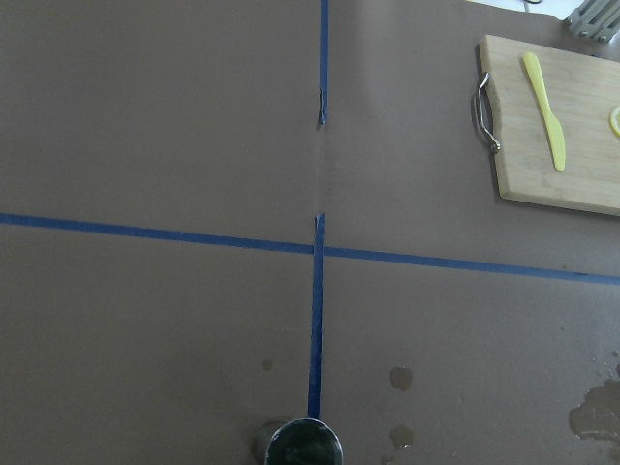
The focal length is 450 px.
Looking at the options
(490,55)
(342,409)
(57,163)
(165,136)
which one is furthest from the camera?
(490,55)

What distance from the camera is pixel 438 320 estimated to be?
449mm

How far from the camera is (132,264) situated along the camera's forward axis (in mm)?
406

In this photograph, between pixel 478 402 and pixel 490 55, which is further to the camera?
pixel 490 55

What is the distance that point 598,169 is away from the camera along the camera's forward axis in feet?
1.80

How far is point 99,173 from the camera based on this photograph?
43.0cm

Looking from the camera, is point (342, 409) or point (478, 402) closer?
point (342, 409)

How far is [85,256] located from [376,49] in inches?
16.21

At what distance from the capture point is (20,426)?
1.127 feet

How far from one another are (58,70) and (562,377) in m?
0.60

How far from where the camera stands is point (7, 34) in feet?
1.52

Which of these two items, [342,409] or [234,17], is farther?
[234,17]

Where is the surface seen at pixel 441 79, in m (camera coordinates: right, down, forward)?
(0.165, -0.196, 0.568)

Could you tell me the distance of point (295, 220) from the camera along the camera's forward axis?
1.496ft

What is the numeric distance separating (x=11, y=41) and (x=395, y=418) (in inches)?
21.02

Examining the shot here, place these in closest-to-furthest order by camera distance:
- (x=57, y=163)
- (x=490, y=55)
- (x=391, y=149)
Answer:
(x=57, y=163), (x=391, y=149), (x=490, y=55)

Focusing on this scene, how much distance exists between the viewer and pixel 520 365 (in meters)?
0.45

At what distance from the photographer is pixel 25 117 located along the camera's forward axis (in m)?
0.43

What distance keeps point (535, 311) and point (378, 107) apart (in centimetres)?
28.6

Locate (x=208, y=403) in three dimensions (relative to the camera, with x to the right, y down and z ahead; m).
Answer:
(-0.085, 0.141, 0.377)

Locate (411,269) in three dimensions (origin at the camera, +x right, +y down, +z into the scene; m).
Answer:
(0.103, 0.036, 0.463)

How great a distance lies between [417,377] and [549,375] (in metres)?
0.14

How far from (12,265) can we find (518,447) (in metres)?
0.48
